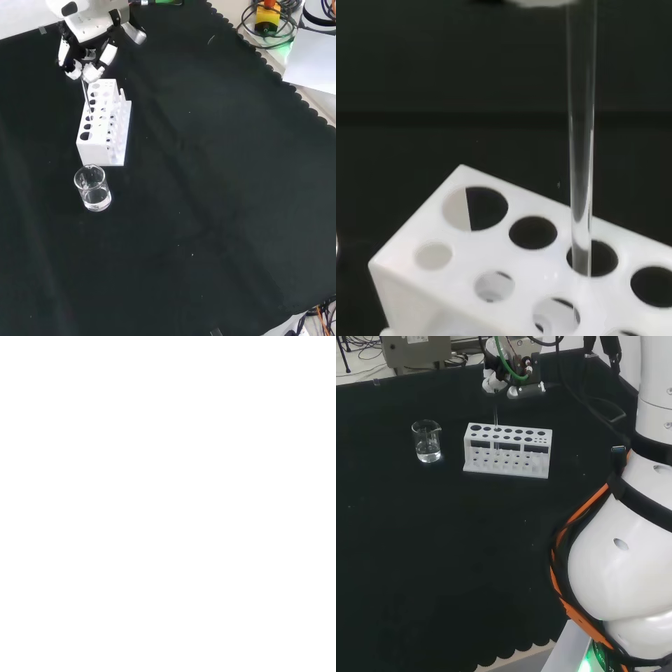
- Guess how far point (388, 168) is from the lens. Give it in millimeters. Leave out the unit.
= 406
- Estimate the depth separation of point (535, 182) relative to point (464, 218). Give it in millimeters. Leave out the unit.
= 118
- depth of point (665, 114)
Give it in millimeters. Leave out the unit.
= 437
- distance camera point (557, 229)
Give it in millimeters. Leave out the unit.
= 243
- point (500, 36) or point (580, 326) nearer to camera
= point (580, 326)
